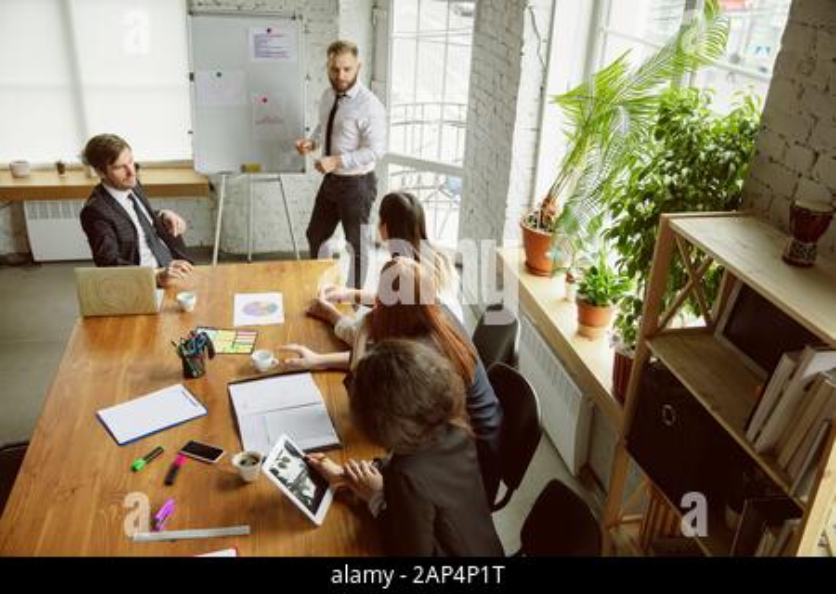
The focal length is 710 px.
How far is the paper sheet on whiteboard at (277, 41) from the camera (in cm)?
447.3
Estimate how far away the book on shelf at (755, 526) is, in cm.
183.9
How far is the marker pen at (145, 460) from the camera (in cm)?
202.7
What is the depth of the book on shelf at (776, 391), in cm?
166.1
